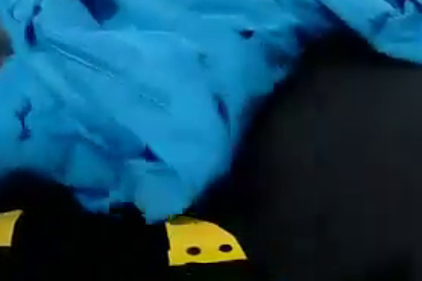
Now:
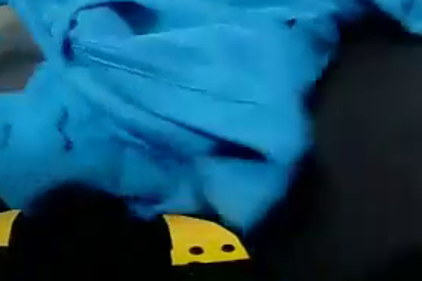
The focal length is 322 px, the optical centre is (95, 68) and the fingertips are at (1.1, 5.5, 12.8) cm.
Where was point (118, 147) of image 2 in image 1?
[71, 140]
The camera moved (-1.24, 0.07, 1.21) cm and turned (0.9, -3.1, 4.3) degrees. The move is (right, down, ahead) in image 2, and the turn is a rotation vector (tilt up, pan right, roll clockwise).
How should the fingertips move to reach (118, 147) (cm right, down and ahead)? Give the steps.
Same point in image 1: (71, 140)
Lens distortion: too large to triangulate
Depth by eye ≈ 16.8 cm
Right of the camera = (x - centre x) · depth / focal length = (118 - 95) · 16.8 / 322 = 1.2 cm
Down from the camera = (y - centre y) · depth / focal length = (147 - 68) · 16.8 / 322 = 4.1 cm
Offset = (right, down, depth) - fingertips = (1.2, 4.1, 16.8) - (1.1, 5.5, 12.8) = (0.1, -1.4, 4.0) cm
Between the fingers? no
